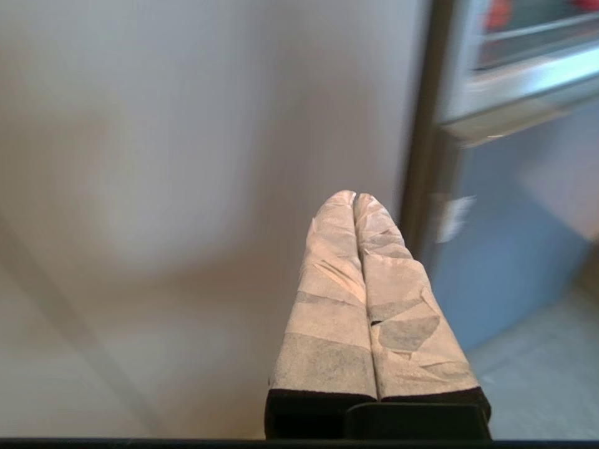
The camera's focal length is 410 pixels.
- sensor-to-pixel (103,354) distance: 58.3 cm
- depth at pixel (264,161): 49.9 cm
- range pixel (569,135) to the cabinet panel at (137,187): 65.1 cm
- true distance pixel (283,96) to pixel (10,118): 25.4 cm
